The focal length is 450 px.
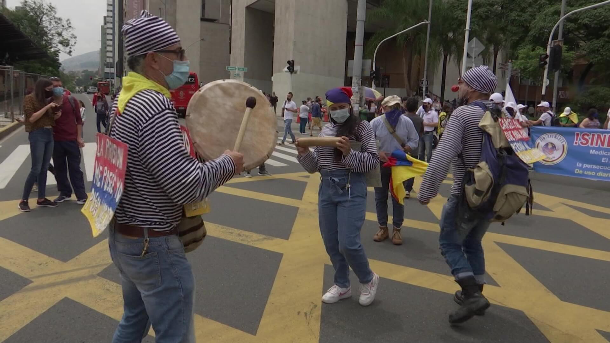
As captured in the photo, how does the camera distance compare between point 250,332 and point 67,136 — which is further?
point 67,136

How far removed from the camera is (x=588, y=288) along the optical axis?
4508mm

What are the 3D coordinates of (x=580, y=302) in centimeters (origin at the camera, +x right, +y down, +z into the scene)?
(257, 122, 417)

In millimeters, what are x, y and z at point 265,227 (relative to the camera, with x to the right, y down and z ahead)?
(-545, 770, 6105)

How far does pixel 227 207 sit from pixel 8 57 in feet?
154

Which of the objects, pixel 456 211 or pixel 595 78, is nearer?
pixel 456 211

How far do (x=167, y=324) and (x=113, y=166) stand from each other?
0.75 meters

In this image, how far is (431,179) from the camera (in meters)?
3.30

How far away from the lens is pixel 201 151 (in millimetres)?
2133

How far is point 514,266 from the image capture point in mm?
5012

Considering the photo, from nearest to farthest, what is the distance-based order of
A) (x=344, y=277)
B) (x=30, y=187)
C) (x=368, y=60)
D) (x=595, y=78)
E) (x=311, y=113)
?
(x=344, y=277)
(x=30, y=187)
(x=368, y=60)
(x=311, y=113)
(x=595, y=78)

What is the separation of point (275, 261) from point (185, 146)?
10.3 ft

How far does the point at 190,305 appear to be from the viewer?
2.10 metres

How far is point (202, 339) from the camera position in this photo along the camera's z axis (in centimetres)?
324

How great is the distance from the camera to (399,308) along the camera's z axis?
3.85m

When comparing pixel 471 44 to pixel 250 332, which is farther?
pixel 471 44

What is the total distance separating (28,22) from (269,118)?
7369 cm

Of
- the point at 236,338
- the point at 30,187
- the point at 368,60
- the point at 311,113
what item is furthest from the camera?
the point at 311,113

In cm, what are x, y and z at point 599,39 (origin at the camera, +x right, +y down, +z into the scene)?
(1766, -794, 2681)

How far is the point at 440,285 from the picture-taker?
439cm

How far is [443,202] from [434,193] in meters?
4.95

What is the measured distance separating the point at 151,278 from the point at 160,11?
6661 cm

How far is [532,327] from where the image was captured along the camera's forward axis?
11.9ft
